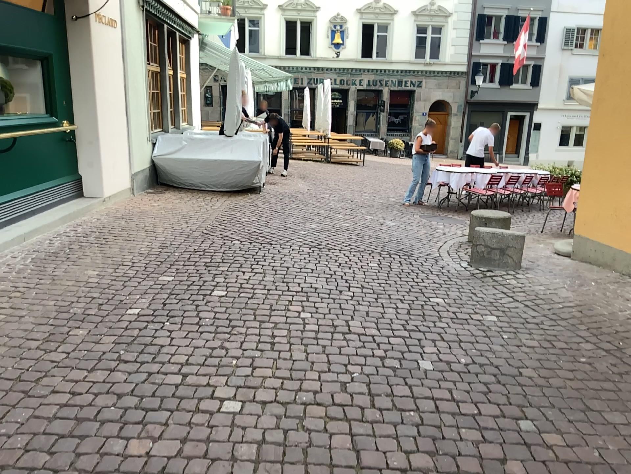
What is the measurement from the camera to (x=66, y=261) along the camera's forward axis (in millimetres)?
4508

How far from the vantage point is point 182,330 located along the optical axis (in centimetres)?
327

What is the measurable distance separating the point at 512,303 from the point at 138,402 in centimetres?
291

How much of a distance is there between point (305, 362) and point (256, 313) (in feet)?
2.58

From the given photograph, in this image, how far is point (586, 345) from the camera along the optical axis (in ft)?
11.1

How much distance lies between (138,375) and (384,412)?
127cm

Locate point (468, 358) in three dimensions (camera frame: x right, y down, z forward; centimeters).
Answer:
(93, 71, 309)

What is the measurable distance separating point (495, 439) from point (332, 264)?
2.74 meters

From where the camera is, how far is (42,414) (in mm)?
2348

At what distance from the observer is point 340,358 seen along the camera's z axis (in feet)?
9.90

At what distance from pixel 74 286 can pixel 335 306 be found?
196 centimetres

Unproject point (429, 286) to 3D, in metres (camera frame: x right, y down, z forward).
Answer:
(1.00, 0.41, 4.42)

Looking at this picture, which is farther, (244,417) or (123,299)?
(123,299)

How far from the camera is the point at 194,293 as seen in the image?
3.94 metres

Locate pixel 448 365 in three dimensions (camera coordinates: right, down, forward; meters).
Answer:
(0.79, 0.73, 2.99)

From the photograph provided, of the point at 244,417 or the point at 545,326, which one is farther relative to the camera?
the point at 545,326

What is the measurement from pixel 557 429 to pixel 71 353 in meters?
2.53

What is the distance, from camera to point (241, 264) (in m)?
4.77

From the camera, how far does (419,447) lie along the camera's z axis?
2240 mm

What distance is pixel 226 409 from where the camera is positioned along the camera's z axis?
2439 millimetres
